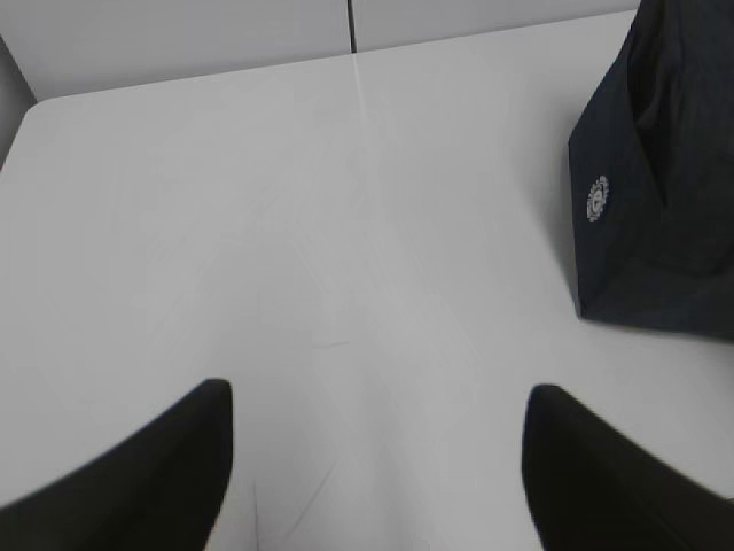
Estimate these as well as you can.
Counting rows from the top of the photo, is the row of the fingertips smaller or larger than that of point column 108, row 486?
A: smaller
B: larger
A
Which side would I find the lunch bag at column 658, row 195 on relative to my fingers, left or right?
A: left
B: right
B
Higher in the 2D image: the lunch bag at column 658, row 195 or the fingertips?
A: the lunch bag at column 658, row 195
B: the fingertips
A
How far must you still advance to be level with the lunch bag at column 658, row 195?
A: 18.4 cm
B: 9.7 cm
A
